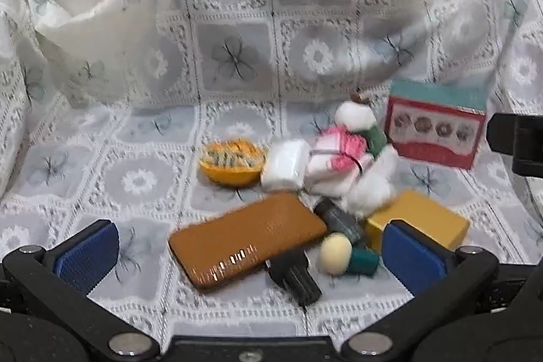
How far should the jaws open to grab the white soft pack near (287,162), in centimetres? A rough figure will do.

5 centimetres

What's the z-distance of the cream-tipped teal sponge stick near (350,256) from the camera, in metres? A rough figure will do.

0.36 metres

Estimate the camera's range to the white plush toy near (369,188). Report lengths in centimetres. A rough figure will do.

41 centimetres

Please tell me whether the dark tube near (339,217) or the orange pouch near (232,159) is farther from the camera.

the orange pouch

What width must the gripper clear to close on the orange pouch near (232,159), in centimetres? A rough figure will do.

8 centimetres

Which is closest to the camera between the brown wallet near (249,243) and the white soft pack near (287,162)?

the brown wallet

